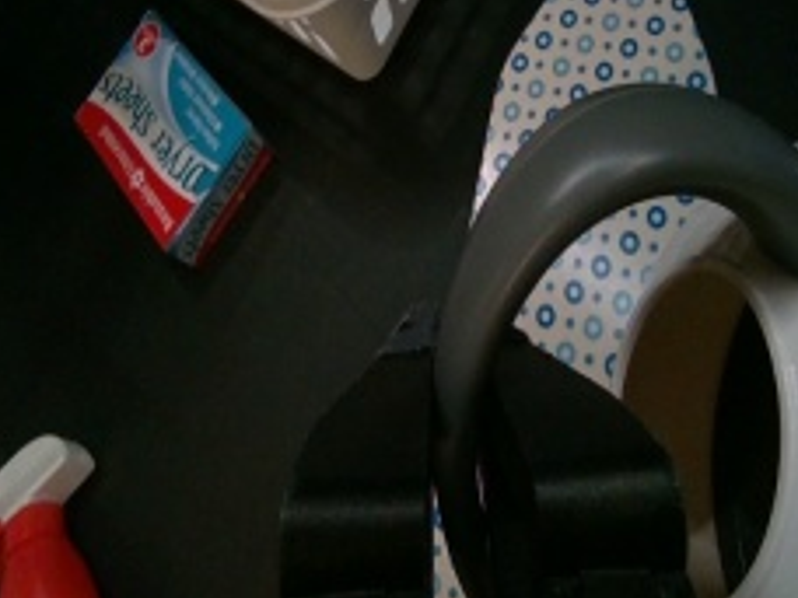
I'm curious how long the box @ (180, 148) is.
Answer: 0.124 metres
Checking: how far is the box @ (180, 148) from my camera right now?
Answer: 0.347 metres
